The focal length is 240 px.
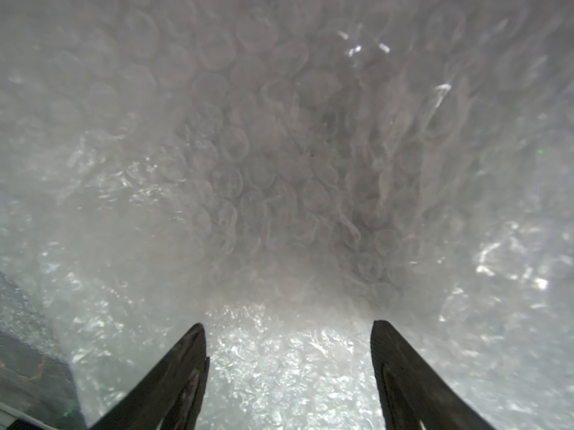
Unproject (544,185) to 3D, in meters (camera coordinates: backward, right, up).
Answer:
(-0.073, 0.080, 0.009)

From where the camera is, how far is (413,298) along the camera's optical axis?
9.7 centimetres

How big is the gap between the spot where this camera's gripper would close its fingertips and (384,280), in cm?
4.5

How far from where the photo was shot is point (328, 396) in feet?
0.415

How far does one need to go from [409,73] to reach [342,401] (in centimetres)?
14.1

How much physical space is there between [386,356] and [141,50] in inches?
5.17

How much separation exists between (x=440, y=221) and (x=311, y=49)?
70 millimetres

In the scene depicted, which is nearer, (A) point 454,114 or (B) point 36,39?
(A) point 454,114

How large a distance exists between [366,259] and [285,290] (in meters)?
0.040

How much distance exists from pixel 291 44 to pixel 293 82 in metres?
0.011

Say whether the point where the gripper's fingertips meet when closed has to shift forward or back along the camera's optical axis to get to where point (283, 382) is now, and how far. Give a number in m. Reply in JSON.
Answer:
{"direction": "forward", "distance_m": 0.035}

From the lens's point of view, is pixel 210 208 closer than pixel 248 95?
No

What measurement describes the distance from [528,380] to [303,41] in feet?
0.479

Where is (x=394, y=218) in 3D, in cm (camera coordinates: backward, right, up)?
(-8.9, 4.0, -0.1)

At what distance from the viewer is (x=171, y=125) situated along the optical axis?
0.096 meters

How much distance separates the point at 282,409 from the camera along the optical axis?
0.454 ft

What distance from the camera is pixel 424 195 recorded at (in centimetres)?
8.3

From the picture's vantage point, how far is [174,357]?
7.3 centimetres

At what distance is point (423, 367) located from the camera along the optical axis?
0.212 ft

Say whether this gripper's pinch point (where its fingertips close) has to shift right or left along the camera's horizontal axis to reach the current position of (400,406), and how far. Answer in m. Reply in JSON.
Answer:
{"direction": "right", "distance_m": 0.032}

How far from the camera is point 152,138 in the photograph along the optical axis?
100 mm

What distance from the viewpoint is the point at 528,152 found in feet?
0.236

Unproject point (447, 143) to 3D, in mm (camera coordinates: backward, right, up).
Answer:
(-76, 52, 22)

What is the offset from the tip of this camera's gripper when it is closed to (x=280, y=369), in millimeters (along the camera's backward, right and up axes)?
(-33, -4, -28)

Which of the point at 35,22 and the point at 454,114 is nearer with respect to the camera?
the point at 454,114
